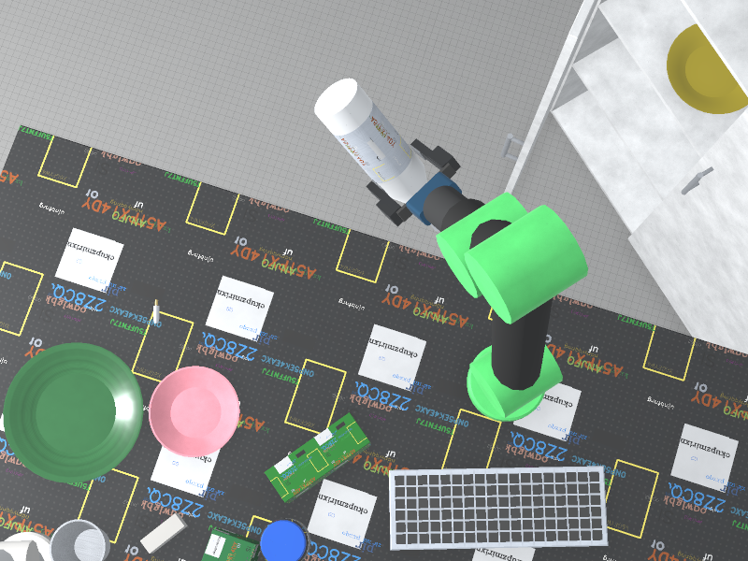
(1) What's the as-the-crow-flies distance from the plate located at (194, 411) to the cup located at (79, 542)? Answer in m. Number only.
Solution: 0.28
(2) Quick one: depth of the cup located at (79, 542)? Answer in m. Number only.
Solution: 2.01
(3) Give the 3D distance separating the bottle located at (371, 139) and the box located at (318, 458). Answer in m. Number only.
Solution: 0.52
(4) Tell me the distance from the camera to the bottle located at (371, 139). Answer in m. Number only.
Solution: 1.79
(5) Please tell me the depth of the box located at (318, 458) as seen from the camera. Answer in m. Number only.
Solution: 1.94
